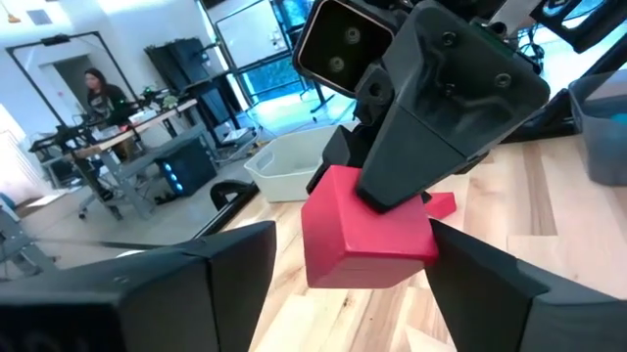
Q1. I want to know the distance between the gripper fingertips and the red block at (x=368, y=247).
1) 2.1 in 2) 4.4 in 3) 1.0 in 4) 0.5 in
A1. 3

